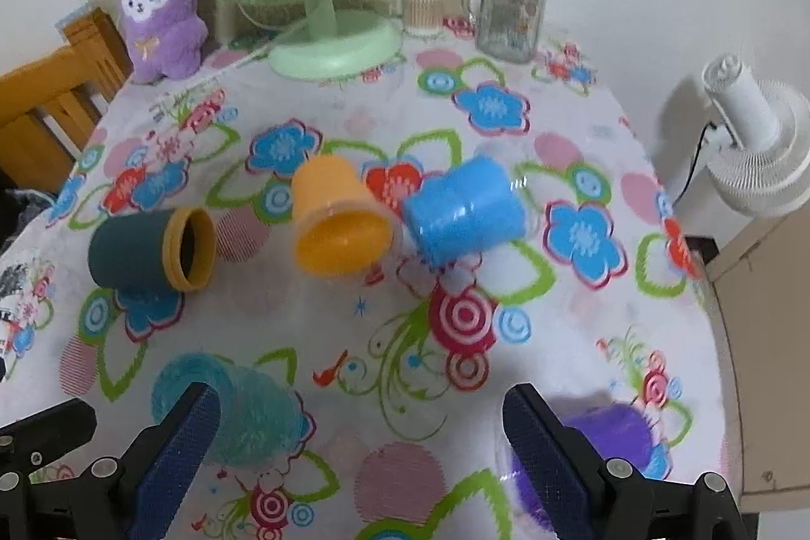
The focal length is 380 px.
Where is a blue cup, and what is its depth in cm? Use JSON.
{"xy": [472, 210], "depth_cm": 23.5}
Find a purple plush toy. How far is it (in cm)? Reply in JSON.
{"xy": [165, 33], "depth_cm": 38.7}
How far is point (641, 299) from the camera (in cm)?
25.1
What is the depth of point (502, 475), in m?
0.21
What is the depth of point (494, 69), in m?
0.39
